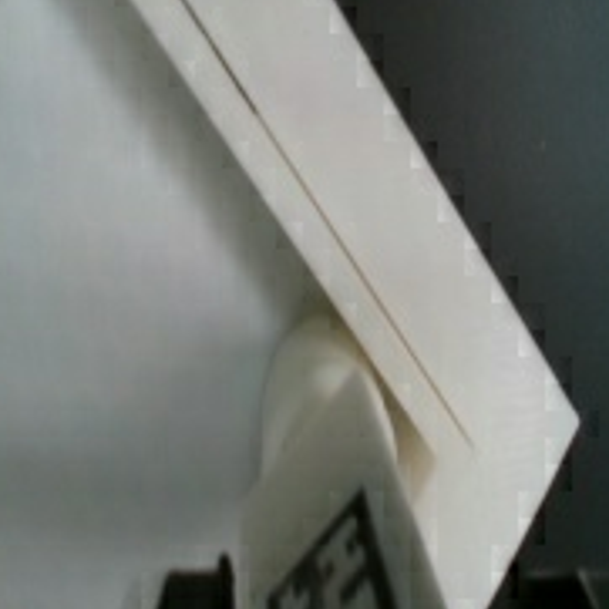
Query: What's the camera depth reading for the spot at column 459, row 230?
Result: Around 4.8 in.
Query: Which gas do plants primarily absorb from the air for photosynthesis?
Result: Plants primarily absorb carbon dioxide for photosynthesis.
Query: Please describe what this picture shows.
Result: The picture is a close view of a pale, angular object with a narrow groove along one side, next to a rounded pale piece and a part bearing a black and white pattern, with a dark area at the right.
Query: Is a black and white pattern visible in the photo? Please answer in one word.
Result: Yes
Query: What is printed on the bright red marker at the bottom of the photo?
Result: The marker is not red; it bears a black and white pattern of blocky shapes.
